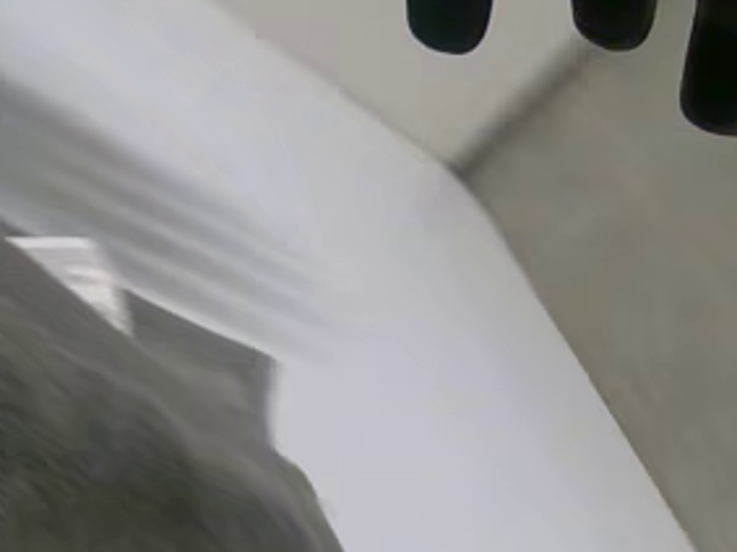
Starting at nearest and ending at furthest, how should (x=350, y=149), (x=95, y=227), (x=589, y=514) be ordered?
(x=95, y=227) → (x=589, y=514) → (x=350, y=149)

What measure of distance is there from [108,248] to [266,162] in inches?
8.15

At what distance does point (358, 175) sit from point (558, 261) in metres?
0.23

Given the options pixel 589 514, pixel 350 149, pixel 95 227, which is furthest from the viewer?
pixel 350 149

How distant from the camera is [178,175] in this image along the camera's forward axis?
18.87 inches

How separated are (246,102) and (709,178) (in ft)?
1.20

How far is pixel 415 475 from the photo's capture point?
43.8 centimetres

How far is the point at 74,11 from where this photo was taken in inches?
21.22

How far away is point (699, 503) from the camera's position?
27.14 inches

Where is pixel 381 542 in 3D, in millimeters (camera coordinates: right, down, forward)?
(5, 100, 377)

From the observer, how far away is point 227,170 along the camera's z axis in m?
0.53

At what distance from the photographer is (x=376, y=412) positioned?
455 millimetres

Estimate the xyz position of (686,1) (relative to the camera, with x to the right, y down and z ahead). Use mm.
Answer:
(261, -223, 862)

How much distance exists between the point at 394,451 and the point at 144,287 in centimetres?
12.9

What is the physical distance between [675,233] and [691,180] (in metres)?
0.04

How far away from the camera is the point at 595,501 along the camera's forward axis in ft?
1.93

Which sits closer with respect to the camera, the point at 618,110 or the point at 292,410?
the point at 292,410

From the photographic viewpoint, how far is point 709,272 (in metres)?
0.76

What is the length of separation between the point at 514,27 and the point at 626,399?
33.2 cm

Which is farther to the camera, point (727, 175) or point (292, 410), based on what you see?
point (727, 175)

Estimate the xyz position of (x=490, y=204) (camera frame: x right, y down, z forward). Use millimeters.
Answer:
(110, -62, 931)

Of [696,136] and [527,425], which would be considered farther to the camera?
[696,136]

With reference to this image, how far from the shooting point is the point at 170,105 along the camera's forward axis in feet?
1.78
